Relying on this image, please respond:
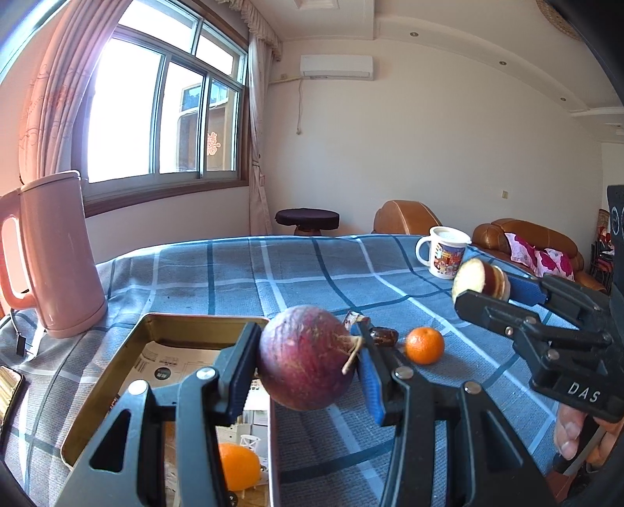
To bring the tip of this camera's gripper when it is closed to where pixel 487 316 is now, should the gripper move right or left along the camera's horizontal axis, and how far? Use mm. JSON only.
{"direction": "right", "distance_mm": 98}

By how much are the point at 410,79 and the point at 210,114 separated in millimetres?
2131

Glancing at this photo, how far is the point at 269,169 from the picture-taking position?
2524 mm

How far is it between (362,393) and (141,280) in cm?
38.7

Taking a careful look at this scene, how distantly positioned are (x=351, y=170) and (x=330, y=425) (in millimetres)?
2540

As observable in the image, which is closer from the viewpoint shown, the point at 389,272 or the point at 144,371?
the point at 144,371

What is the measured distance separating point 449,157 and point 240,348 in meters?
2.83

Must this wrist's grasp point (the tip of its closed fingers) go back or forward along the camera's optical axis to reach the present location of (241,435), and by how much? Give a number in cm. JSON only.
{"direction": "forward", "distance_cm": 2.2}

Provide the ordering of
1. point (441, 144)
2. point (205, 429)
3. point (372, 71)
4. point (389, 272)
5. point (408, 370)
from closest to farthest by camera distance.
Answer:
point (205, 429) → point (408, 370) → point (389, 272) → point (372, 71) → point (441, 144)

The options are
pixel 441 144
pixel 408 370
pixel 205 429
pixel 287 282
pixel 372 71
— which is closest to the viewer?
pixel 205 429

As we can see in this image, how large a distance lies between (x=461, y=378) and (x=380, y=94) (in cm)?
274.3

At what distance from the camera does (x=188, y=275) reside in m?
0.38

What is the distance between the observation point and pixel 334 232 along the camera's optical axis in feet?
8.69

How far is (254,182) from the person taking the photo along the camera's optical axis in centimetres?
232.7

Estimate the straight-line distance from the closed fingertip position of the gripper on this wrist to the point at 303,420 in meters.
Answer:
0.11

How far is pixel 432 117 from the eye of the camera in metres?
1.95

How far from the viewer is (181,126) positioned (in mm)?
1353

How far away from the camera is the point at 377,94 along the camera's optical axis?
6.540 feet

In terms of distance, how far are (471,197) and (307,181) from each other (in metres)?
1.91

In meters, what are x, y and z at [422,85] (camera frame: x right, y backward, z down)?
(1.305, -1.822, -2.012)

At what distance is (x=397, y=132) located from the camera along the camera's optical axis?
2110 millimetres

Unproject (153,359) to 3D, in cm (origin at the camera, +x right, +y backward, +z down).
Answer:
(-16.9, -21.2, 10.3)

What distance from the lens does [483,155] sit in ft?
6.34

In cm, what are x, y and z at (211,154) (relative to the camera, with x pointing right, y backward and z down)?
(-83.3, -185.0, -100.8)

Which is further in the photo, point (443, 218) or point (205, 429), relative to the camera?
point (443, 218)

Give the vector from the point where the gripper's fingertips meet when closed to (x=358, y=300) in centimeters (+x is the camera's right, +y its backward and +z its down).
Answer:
(8.6, -24.7, 1.9)

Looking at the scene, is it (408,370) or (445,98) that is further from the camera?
(445,98)
